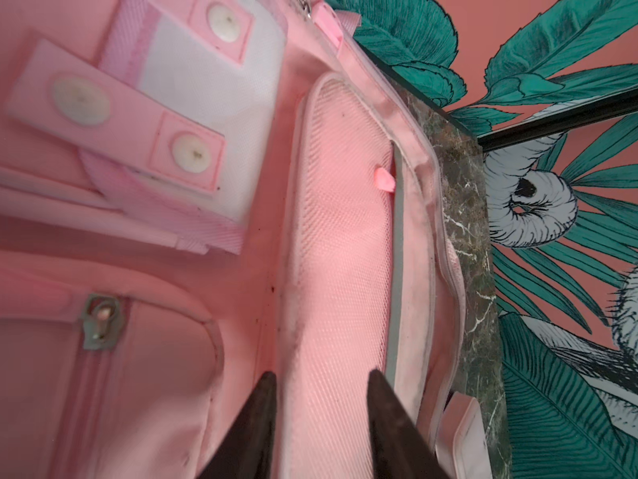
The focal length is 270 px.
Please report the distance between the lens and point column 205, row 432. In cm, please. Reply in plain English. About 10.4 cm from the camera.
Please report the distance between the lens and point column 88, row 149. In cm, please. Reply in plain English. About 8.1 cm from the camera.
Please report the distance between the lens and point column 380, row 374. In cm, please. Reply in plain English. About 8.9 cm from the camera.
